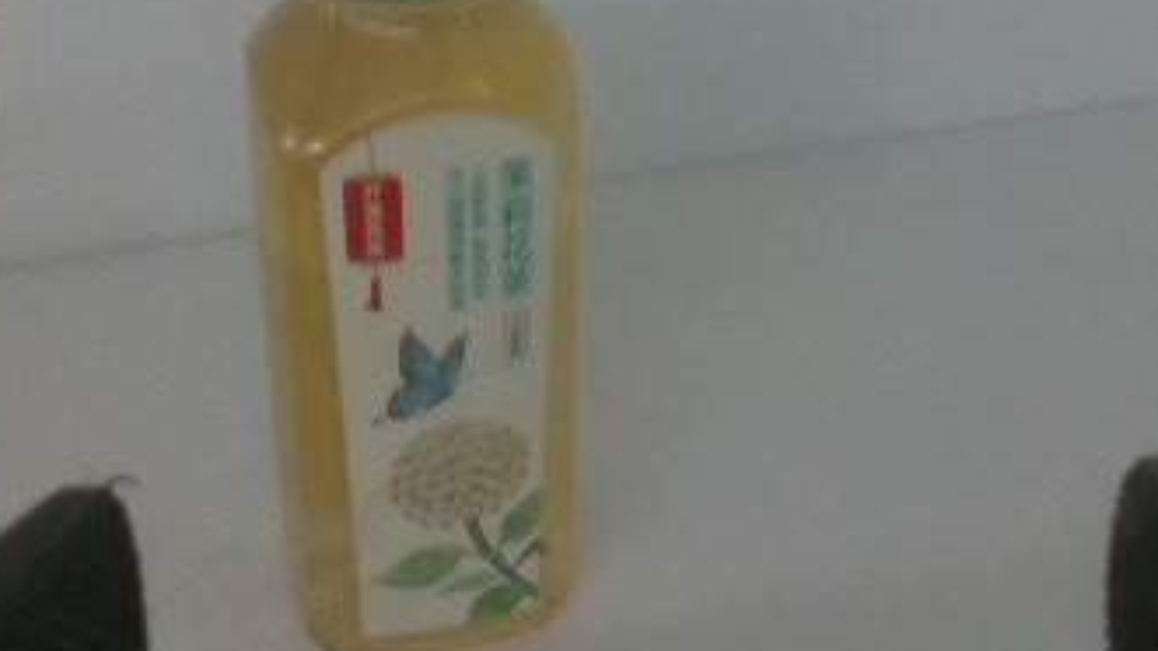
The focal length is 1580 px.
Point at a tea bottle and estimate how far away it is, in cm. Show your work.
Position in the image: (411, 152)
Endpoints: (253, 154), (578, 135)
Size in pixels = √((578 - 253)² + (154 - 135)²) = 326 px
Real size ≈ 6.1 cm
Depth = focal length × real size / size in pixels = 1580 × 6.1 / 326 = 29.6 cm
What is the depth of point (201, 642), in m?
0.346
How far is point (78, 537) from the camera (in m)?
0.106
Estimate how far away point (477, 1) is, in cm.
28.5
